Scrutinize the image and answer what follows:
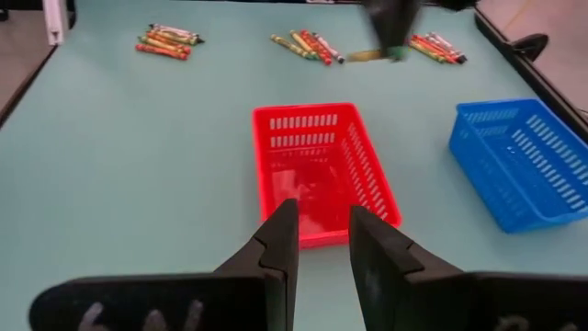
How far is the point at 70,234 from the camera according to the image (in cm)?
27.8

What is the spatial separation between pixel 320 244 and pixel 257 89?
25.2cm

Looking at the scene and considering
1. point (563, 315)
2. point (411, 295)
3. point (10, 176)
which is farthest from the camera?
point (10, 176)

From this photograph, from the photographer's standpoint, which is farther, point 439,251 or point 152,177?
point 152,177

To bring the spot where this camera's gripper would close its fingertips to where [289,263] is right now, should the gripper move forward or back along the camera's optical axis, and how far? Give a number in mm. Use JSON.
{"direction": "back", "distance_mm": 33}

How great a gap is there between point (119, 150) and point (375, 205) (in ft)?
0.952

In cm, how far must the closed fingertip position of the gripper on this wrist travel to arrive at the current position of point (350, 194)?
22.0

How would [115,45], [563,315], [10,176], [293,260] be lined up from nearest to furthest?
[563,315] → [293,260] → [10,176] → [115,45]

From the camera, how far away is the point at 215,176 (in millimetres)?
330

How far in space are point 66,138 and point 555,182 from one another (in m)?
0.570

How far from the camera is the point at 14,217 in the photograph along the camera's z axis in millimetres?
284

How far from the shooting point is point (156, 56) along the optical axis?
45.7 centimetres

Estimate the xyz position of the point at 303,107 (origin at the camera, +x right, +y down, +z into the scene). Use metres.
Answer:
(0.006, -0.065, 0.322)

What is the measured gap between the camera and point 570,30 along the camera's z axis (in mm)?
2366

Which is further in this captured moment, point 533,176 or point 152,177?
point 533,176

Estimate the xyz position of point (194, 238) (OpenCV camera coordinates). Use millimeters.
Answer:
(-99, 68, 285)

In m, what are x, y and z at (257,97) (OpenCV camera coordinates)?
(-0.056, -0.098, 0.417)

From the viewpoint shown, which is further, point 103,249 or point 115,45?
point 115,45

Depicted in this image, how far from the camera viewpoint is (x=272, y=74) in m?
0.449

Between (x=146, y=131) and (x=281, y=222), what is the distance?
0.335 metres

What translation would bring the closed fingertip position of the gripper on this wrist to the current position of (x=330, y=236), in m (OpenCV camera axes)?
(0.015, 0.036, 0.127)

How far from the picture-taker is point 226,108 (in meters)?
0.397

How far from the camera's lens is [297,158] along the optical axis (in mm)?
350

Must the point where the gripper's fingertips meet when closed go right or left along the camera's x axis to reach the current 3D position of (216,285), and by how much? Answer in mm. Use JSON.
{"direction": "left", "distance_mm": 21}

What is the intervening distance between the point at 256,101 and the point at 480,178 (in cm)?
29.0

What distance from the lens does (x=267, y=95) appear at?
0.420 meters

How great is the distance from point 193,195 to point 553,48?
285.0 centimetres
